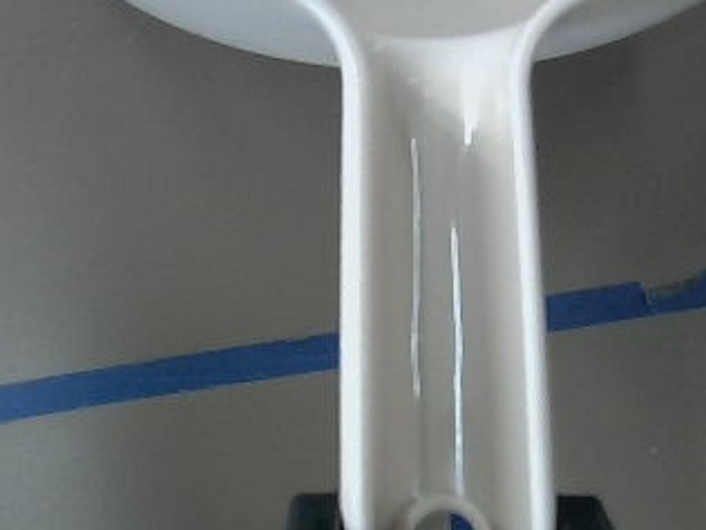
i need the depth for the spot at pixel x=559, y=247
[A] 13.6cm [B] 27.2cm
[B] 27.2cm
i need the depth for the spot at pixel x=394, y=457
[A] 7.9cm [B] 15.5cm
[B] 15.5cm
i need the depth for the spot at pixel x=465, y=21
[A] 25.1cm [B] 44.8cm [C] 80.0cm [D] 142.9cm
[A] 25.1cm
